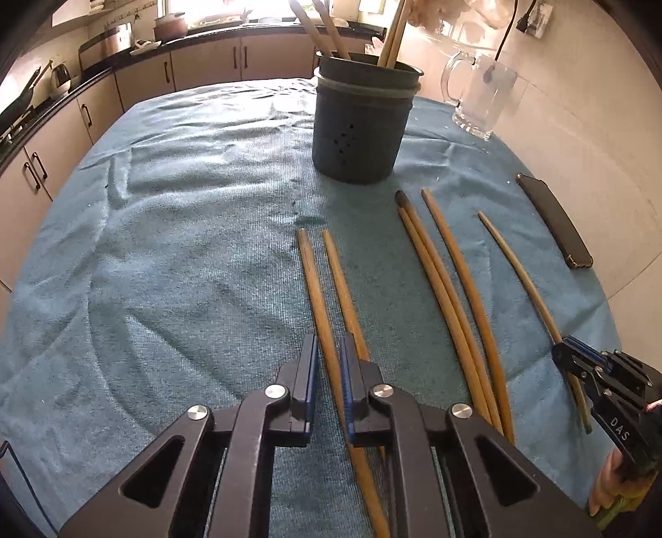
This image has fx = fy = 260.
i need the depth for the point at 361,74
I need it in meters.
0.125
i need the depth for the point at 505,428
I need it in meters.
0.109
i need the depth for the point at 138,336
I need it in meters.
0.116
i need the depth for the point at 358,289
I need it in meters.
0.153
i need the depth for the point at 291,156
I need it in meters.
0.217
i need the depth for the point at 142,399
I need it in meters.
0.098
